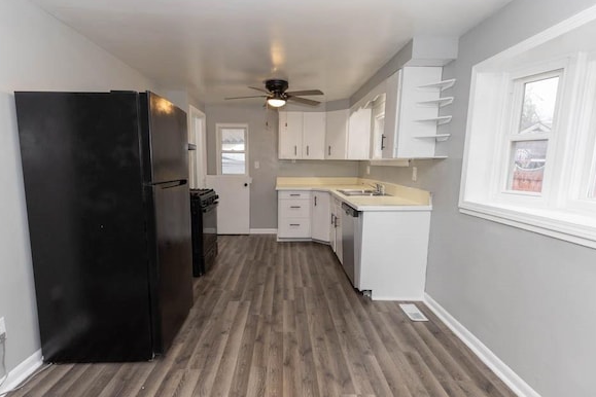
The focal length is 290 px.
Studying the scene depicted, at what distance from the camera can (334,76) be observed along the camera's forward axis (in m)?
3.43

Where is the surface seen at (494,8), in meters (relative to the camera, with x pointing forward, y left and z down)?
(1.94, -1.24, -1.20)

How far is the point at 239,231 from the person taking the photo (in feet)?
17.0

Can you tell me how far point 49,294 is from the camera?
1713 mm

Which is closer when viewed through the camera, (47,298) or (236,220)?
(47,298)

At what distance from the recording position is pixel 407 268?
2.78m

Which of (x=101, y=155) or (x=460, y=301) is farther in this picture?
(x=460, y=301)

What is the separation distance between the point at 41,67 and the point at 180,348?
6.71 feet

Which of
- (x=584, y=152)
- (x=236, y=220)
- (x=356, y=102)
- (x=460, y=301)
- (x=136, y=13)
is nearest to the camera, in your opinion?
(x=584, y=152)

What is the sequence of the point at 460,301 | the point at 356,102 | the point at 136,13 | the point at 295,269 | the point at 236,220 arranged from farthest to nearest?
the point at 236,220 > the point at 356,102 > the point at 295,269 > the point at 460,301 > the point at 136,13

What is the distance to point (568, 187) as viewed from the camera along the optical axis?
1.68 m

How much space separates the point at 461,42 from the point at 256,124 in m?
3.33

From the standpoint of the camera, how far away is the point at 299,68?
308cm

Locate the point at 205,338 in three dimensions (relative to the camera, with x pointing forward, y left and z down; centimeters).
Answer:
(210, 68, 103)

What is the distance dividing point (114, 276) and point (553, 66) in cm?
288

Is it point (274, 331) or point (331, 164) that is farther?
point (331, 164)

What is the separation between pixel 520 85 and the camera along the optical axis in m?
2.06

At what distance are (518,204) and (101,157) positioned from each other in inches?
104

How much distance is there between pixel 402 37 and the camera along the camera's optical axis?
2373 millimetres

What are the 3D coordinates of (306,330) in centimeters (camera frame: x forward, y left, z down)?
(224, -6, 102)

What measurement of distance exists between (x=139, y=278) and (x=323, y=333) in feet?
4.47

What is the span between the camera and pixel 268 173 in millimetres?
5143

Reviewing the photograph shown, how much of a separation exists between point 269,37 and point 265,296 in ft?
7.45
